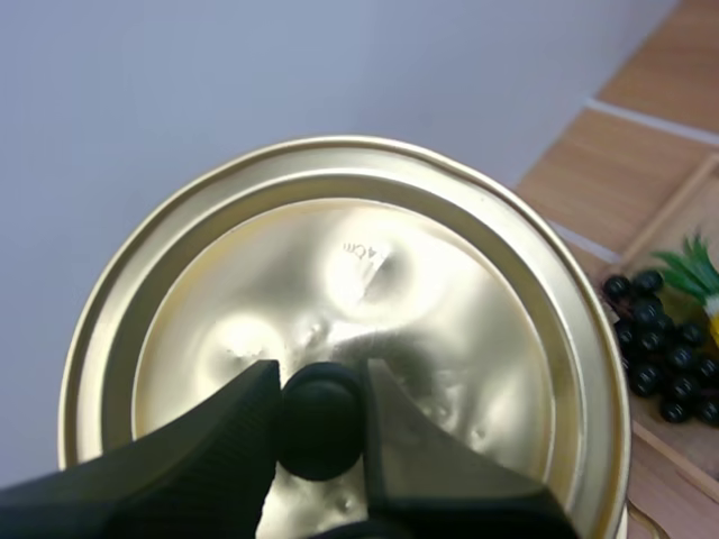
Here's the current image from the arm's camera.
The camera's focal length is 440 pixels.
What's the distance between pixel (308, 495) and the lid at (371, 248)?
Options: 14.0 cm | 7.8 cm | 4.3 cm | 2.4 cm
7.8 cm
What's the distance between pixel (230, 106) and pixel (591, 224)?
Options: 23.6 cm | 61.0 cm | 37.9 cm | 98.0 cm
37.9 cm
What's the distance between pixel (651, 44) and pixel (526, 35)?
Options: 4.5 cm | 8.0 cm | 25.1 cm | 14.2 cm
25.1 cm
